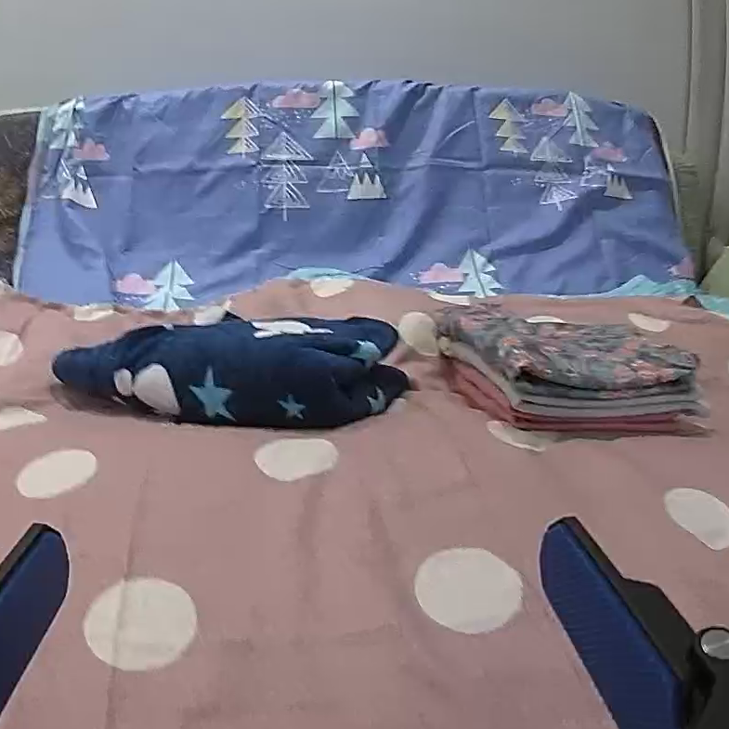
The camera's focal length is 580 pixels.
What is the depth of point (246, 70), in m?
1.172
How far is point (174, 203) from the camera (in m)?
1.110
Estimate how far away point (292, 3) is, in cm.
113.3
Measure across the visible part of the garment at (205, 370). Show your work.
Actual span ~ 41.6 cm
Opposite edges: (53, 367), (405, 375)
Span in pixels = sqrt((405 - 53)**2 + (375 - 367)**2) = 352 px
